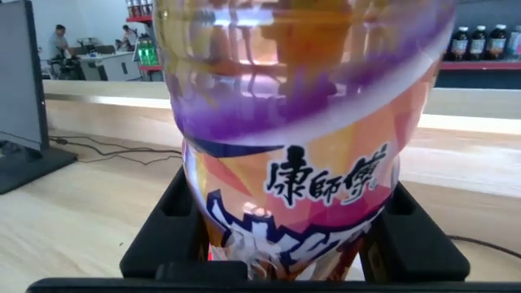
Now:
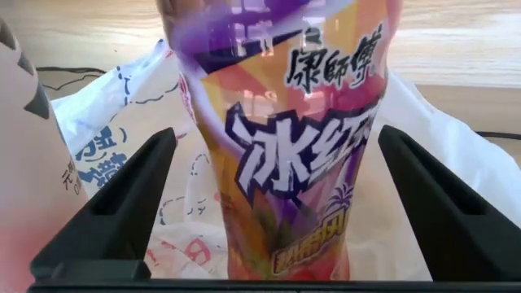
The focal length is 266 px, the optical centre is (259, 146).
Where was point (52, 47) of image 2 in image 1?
[143, 126]
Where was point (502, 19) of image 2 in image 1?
[483, 150]
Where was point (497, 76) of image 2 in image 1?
[485, 184]
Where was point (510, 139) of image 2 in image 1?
[487, 244]
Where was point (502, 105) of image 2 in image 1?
[487, 211]
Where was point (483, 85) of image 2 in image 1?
[475, 190]
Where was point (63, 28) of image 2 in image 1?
[155, 116]
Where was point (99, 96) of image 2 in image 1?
hidden
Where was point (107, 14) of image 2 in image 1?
hidden
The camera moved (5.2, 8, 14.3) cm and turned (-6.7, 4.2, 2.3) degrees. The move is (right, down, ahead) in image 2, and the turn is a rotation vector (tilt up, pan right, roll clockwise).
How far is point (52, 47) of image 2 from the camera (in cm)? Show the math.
Match in image 1: (143, 126)
Lens distortion: small
Without the rotation = (143, 126) rotated by (6.7, -4.2, -2.3) degrees = (116, 98)
Parallax in x = 116 - 52 = 64 px
Pixels from centre = 116 - 259 = -143 px
Depth = (focal length * move right - pixels from centre * move ahead) / parallax = (266 * 5.2 - (-143) * 14.3) / 64 = (1383.2 - (-2044.9)) / 64 = 3428.1 / 64 = 53.6 cm
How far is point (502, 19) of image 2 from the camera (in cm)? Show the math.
Match in image 1: (483, 150)
Lens distortion: small
Without the rotation = (483, 150) rotated by (6.7, -4.2, -2.3) degrees = (452, 111)
Parallax in y = 111 - 19 = 92 px
Pixels from centre = 111 - 146 = -35 px
Depth = (focal length * move down - pixels from centre * move ahead) / parallax = (266 * 8 - (-35) * 14.3) / 92 = (2128 - (-500.5)) / 92 = 2628.5 / 92 = 28.6 cm
